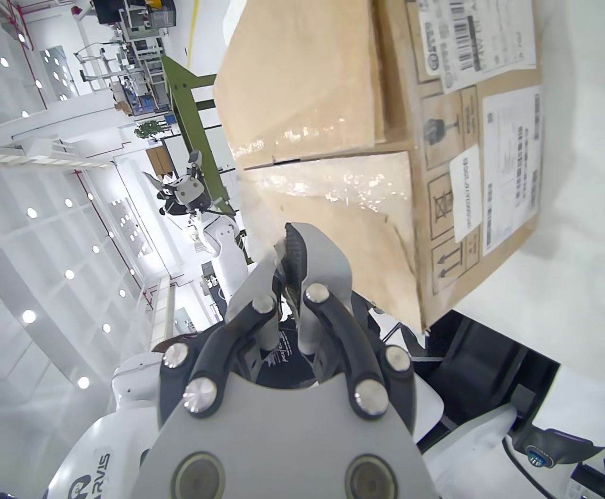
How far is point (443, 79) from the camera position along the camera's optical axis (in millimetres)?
97

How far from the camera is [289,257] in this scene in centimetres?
11.5

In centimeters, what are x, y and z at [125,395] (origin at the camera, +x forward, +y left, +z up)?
(40.3, 31.7, -29.8)

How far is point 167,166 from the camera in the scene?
1.657 metres

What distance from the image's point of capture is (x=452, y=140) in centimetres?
10.9

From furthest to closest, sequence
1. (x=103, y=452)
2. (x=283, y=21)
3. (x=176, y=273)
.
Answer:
(x=176, y=273) → (x=103, y=452) → (x=283, y=21)

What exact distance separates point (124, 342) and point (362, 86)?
6504mm

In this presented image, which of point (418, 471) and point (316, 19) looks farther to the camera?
point (316, 19)

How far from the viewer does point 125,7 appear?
2491mm

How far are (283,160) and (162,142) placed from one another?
5.687 ft

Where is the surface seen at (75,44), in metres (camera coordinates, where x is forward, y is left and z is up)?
(3.832, 4.201, 3.783)

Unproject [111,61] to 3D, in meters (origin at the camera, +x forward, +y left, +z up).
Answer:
(3.925, 3.424, 3.359)

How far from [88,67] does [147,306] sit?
18.292ft

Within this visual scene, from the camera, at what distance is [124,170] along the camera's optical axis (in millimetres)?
5426

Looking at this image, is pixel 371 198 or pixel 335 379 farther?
pixel 371 198

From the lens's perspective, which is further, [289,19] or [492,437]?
[492,437]

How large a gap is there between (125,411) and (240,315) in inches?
17.69

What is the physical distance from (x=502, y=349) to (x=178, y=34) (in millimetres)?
4375

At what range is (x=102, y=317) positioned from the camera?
458.3 cm

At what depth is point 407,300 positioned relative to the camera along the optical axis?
0.455 ft

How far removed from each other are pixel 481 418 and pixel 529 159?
536mm

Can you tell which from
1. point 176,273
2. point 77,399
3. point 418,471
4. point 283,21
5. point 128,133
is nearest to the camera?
point 418,471

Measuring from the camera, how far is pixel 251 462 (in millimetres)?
45
